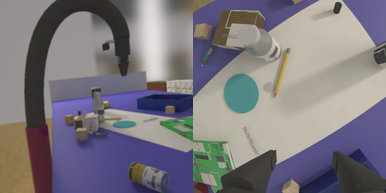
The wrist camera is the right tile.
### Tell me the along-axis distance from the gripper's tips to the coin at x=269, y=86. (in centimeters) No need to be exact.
19 cm

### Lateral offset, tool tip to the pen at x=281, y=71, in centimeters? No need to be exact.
left: 5 cm

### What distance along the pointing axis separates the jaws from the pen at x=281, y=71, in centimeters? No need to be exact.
18 cm

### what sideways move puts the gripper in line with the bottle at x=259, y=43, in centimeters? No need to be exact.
left: 7 cm

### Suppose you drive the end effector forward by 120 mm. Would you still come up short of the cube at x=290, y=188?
yes

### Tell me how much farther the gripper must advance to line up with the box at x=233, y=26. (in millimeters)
153 mm

